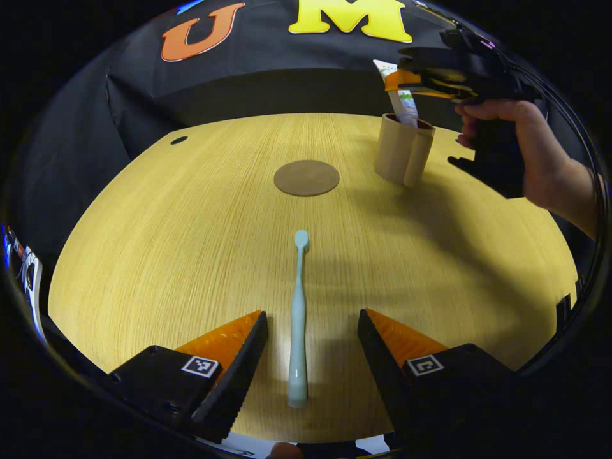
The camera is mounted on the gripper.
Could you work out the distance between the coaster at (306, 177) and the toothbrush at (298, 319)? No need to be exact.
That's roughly 0.22 m.
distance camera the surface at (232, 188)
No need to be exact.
0.29 m or so.
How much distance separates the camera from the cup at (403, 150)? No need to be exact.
It's 0.24 m away.
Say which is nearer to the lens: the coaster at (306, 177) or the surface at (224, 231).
The surface at (224, 231) sits closer.
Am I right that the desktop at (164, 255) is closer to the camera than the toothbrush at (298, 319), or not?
Nope
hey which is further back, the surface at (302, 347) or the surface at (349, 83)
The farther one is the surface at (349, 83).
